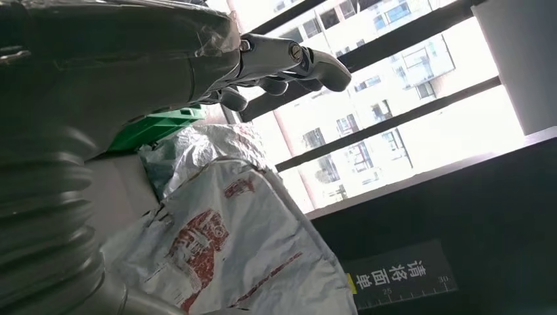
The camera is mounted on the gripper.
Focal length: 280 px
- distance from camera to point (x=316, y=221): 283 mm
